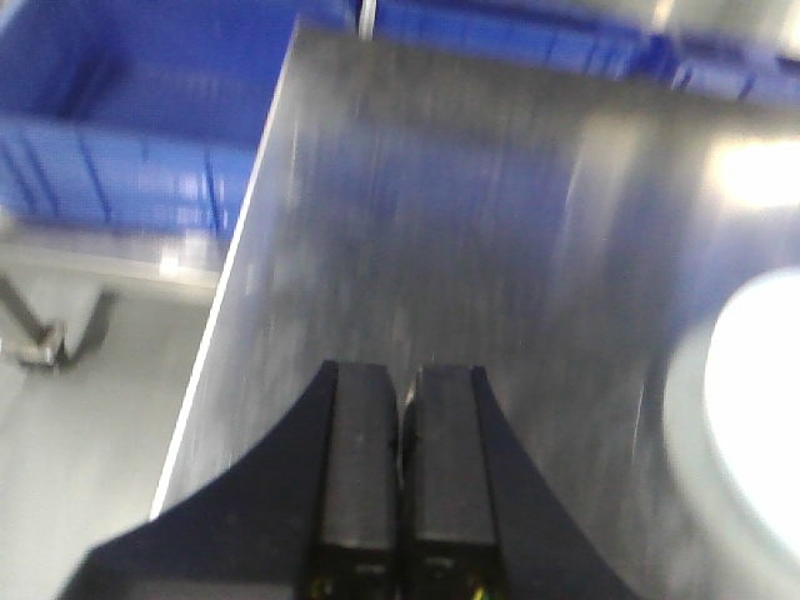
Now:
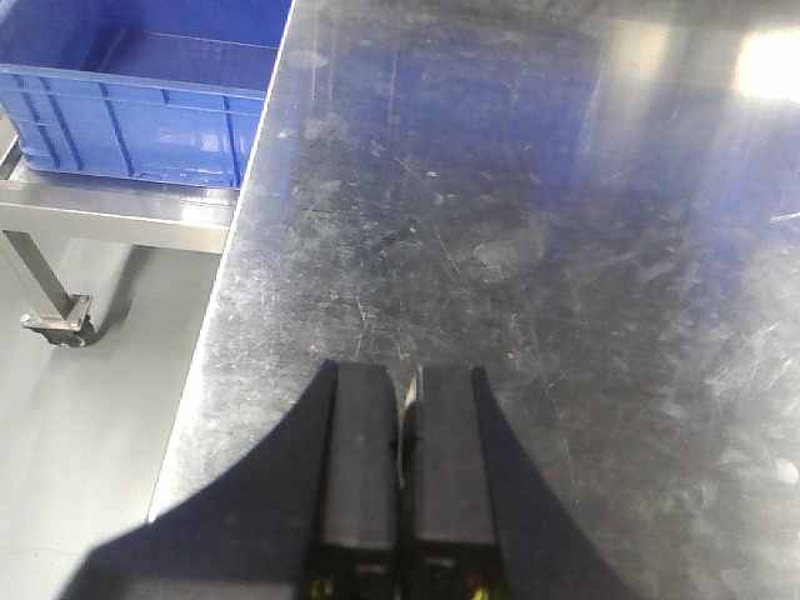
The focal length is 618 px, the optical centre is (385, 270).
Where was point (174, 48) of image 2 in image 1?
[158, 79]
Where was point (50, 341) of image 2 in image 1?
[23, 366]
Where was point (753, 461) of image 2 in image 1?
out of view
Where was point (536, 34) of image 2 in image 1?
[510, 147]
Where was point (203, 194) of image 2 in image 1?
[181, 238]
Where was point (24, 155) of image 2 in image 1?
[0, 193]
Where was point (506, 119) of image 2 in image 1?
[475, 246]
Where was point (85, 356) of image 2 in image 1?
[60, 379]
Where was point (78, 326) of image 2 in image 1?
[52, 351]
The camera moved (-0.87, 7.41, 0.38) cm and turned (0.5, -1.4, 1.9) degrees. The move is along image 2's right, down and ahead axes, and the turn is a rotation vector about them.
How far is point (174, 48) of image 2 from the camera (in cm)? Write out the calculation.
In image 1: (158, 79)
Lens distortion: small
With the camera's turn undone = (158, 79) rotated by (-0.5, 1.4, -1.9) degrees = (170, 94)
Shift in y = 94 − 48 = 46 px
Pixels from centre = 94 − 270 = -176 px
Depth = (focal length × move down − pixels from centre × move ahead) ÷ shift = (618 × 7.41 − (-176) × 0.38) ÷ 46 = (4579.38 − (-66.88)) ÷ 46 = 4646.26 ÷ 46 = 101.0 cm
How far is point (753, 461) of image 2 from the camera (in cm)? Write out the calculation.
In image 1: out of view, so can't triangulate
Depth ≈ 24.7 cm
